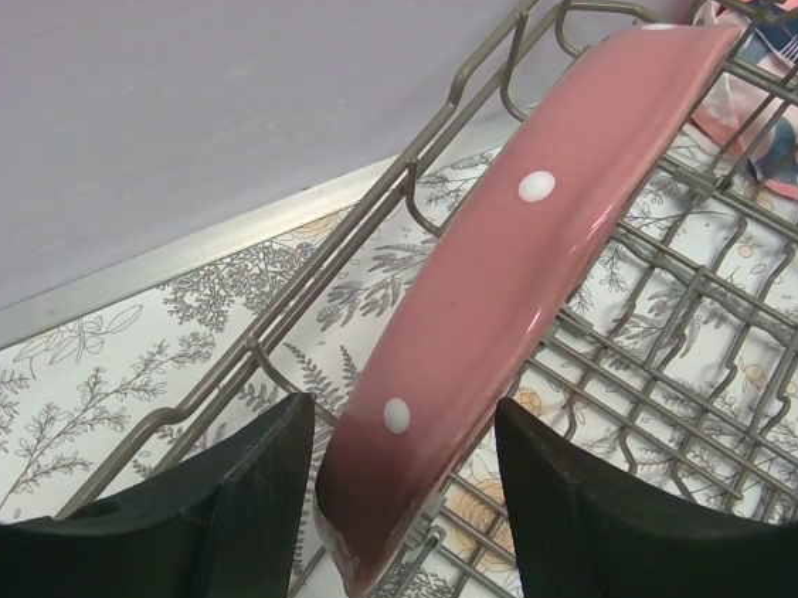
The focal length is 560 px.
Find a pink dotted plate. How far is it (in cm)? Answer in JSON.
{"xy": [530, 267], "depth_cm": 9.1}
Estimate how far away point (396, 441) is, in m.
0.101
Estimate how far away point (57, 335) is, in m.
0.273
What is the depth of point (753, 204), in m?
0.319
